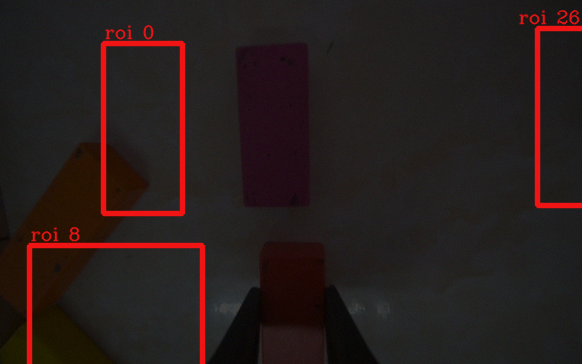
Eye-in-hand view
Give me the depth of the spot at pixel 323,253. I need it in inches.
3.6 inches.

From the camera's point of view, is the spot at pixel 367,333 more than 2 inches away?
Yes.

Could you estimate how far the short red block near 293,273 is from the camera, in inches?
3.4 inches.

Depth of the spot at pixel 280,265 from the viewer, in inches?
3.4 inches.

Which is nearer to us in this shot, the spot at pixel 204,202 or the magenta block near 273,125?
The magenta block near 273,125.

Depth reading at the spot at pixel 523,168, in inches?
3.6 inches.

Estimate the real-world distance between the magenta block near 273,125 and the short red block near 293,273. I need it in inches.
2.3 inches.

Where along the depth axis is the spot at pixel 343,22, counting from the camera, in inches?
3.5 inches.

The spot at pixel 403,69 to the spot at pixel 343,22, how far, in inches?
1.3 inches.

